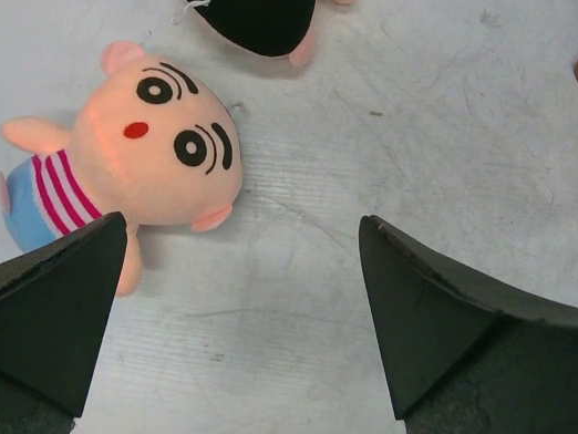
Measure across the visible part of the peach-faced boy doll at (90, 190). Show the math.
True span ≈ 16.1 cm
Opposite edges: (19, 245), (214, 95)
Span in the image = sqrt((214 - 19)^2 + (245 - 95)^2) = 246 px
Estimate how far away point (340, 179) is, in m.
0.351
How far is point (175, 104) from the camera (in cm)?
26.8
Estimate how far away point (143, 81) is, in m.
0.272
